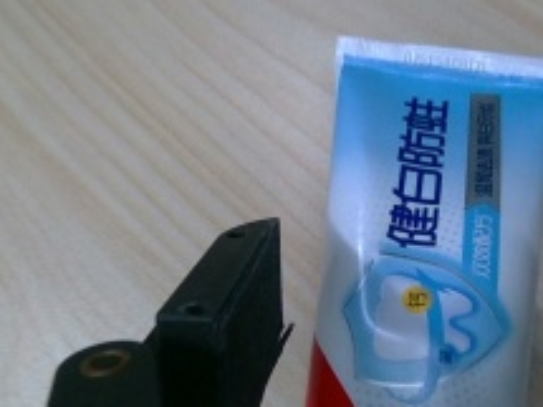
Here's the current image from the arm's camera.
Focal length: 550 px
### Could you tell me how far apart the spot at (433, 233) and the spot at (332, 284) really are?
approx. 23 mm

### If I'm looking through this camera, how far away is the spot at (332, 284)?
approx. 109 mm

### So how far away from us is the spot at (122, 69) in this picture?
approx. 172 mm

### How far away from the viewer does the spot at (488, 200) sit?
approx. 112 mm

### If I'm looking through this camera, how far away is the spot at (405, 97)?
approx. 129 mm

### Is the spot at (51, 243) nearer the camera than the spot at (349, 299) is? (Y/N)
N

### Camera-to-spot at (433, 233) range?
approx. 109 mm

